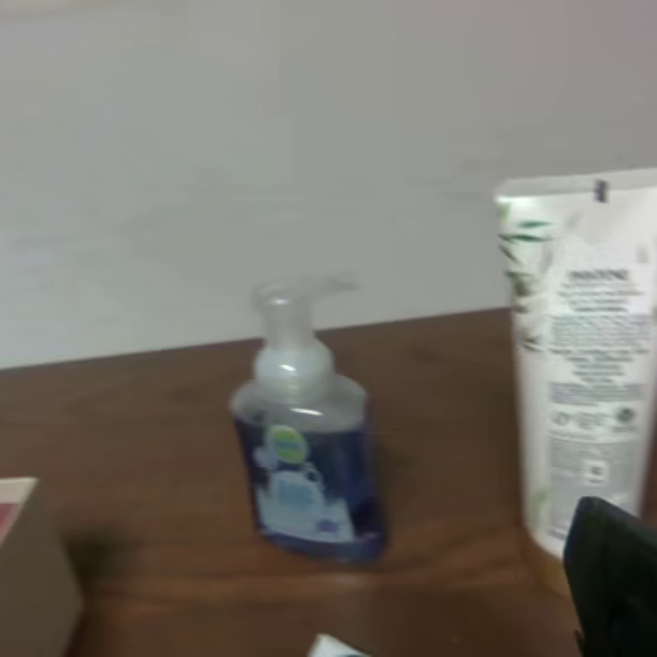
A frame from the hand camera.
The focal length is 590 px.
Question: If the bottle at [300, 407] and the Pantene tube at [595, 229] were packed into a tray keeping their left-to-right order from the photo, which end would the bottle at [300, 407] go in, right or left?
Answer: Left.

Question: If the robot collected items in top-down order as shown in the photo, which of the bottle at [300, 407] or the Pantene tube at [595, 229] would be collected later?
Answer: The bottle.

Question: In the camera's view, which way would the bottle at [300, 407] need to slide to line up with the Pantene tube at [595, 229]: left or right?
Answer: Right.

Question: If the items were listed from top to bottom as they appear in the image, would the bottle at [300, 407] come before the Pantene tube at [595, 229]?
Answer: No.

